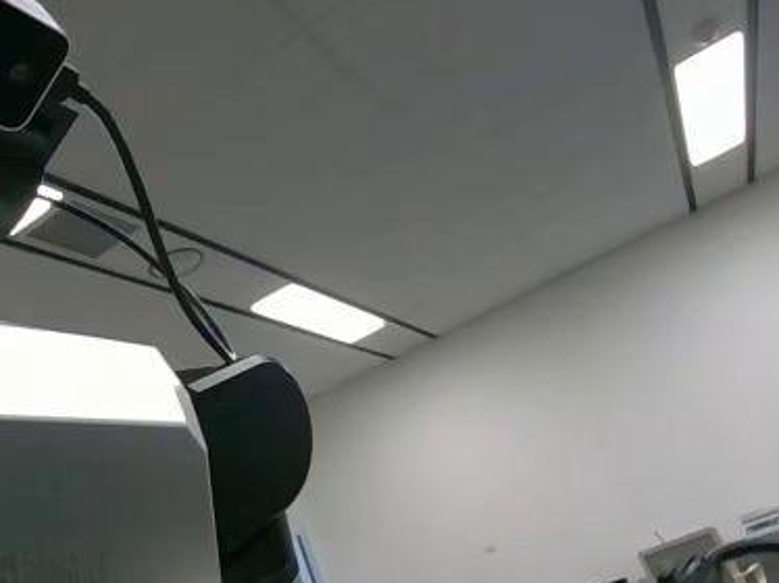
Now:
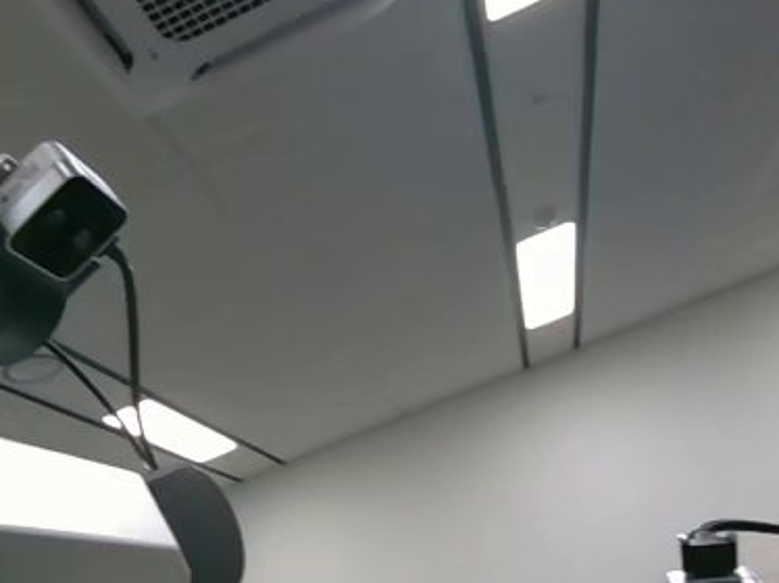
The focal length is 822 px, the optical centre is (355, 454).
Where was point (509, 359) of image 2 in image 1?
[673, 203]
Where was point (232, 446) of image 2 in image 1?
[381, 324]
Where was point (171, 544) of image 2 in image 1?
[182, 421]
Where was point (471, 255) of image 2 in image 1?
[621, 87]
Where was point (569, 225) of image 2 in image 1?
[736, 36]
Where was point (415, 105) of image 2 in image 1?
out of view
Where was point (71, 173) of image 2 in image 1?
out of view
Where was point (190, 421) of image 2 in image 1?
[336, 302]
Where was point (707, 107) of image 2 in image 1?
out of view
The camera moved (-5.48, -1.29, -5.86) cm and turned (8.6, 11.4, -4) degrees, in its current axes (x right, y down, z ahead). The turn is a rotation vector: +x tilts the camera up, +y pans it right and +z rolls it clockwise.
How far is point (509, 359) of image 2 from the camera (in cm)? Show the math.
Same point in image 1: (673, 203)
Lens distortion: small
With the camera's turn undone = (673, 203) rotated by (-8.6, -11.4, 4) degrees = (500, 358)
Shift in x = 500 - 509 = -9 px, too small to triangulate
Estimated depth ≈ 515.7 cm
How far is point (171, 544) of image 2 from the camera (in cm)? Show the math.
Same point in image 1: (182, 421)
Lens distortion: small
With the camera's turn undone = (182, 421) rotated by (-8.6, -11.4, 4) degrees = (-2, 528)
Shift in x = -2 - 171 = -173 px
Pixels from centre = -2 - 355 = -357 px
Depth = (focal length * move right - pixels from centre * move ahead) / shift = (822 * (-5.48) - (-357) * (-5.86)) / (-173) = (-4504.56 - 2092.02) / (-173) = -6596.58 / (-173) = 38.1 cm
